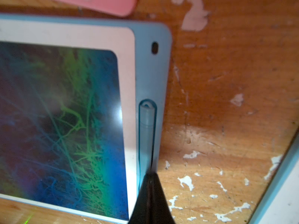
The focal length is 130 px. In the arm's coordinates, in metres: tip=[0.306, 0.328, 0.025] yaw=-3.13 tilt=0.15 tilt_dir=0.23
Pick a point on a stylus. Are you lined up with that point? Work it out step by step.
Stylus: at (147, 124)
Spot straight below the gripper: (154, 173)
Offset right in the image: about -0.004 m
Offset up in the image: about 0.046 m
Image right, in the arm's axes = (cos(yaw), sin(yaw)) = (cos(-3.13), sin(-3.13)) = (-1.000, -0.012)
Image up, in the arm's axes = (-sin(yaw), cos(yaw)) = (0.012, -1.000)
Move = offset right * image right + offset up * image up = -0.004 * (-1.000, -0.012) + 0.046 * (0.012, -1.000) = (0.005, -0.046) m
New position = tip + move = (0.306, 0.328) + (0.005, -0.046) = (0.311, 0.282) m
Length of the move = sqrt(0.005^2 + (-0.046)^2) = 0.046 m
Lined up (within 0.02 m)? 0.046 >= 0.02, so no
